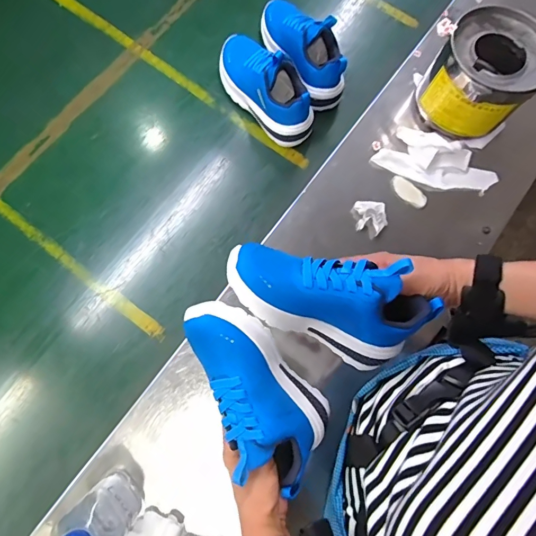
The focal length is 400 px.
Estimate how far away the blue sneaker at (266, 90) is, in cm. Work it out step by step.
Opposite edges: (223, 43), (311, 130)
Actual size across the view: about 19.0 cm
Size in pixels = sqrt((311 - 223)^2 + (130 - 43)^2) = 124 px
Distance = focal length * actual size / size in pixels = 400 * 19.0 / 124 = 61.3 cm
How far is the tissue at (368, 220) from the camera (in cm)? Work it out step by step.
Opposite edges: (371, 201), (371, 239)
Actual size across the view: about 5.5 cm
Size in pixels = 239 - 201 = 38 px
Distance = focal length * actual size / size in pixels = 400 * 5.5 / 38 = 57.9 cm
